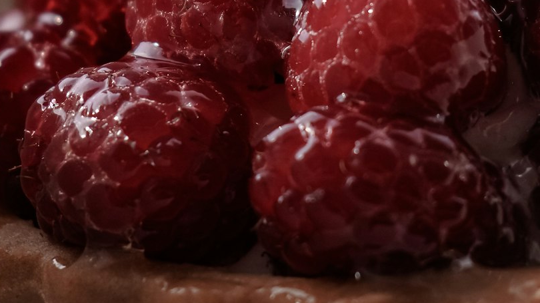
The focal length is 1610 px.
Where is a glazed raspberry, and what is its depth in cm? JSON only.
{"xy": [378, 196], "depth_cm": 12.7}
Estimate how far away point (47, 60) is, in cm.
15.9
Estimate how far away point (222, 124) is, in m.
0.139
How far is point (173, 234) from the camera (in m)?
0.138
